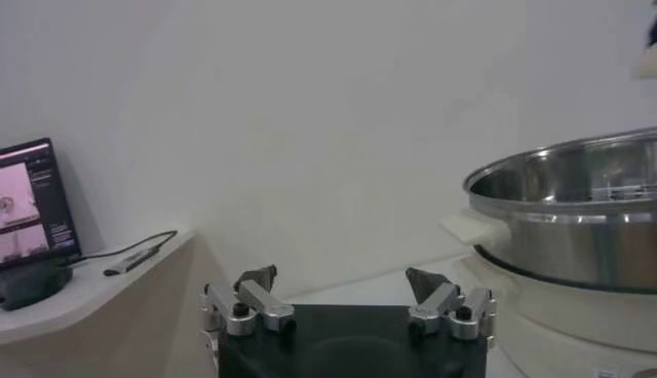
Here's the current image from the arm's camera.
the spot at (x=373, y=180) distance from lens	70 cm.
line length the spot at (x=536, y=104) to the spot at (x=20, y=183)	106 cm.
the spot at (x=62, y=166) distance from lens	72 cm.
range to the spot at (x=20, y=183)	69 cm.
